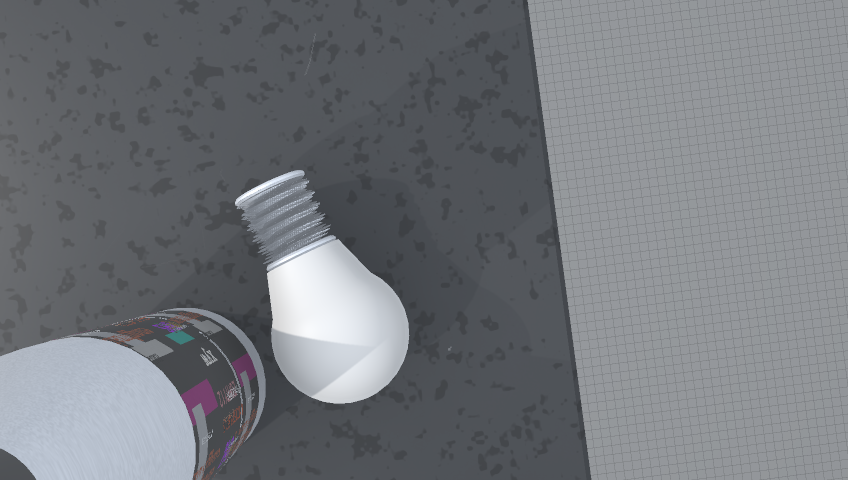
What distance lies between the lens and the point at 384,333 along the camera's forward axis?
31.2 cm

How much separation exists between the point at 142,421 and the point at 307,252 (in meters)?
0.107

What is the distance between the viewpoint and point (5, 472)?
0.577 ft

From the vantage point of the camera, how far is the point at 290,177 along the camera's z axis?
320 mm

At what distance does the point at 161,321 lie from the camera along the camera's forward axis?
0.976 ft

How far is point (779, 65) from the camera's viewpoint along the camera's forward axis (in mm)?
1134

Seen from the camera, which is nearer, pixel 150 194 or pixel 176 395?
pixel 176 395

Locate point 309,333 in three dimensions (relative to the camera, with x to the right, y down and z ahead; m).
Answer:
(-0.035, 0.029, 0.307)

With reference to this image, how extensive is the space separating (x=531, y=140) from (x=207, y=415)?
0.155m

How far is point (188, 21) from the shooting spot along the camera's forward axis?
1.152 ft

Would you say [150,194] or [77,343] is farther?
[150,194]

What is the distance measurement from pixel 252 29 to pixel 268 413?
0.446ft

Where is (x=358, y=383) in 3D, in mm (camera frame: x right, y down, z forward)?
(-21, 45, 312)

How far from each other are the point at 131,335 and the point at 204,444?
34mm

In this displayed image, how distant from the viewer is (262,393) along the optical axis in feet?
1.129

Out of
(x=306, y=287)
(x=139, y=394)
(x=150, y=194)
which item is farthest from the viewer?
(x=150, y=194)

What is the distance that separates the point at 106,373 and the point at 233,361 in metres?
0.091

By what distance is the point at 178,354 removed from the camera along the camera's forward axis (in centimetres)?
26.6

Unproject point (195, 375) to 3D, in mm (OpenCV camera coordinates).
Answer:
(-61, 36, 264)

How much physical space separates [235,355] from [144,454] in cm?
10.3

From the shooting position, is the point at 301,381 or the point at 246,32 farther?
the point at 246,32

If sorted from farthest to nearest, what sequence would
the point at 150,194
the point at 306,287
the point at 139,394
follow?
the point at 150,194 > the point at 306,287 > the point at 139,394

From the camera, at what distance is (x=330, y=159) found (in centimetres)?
35.1
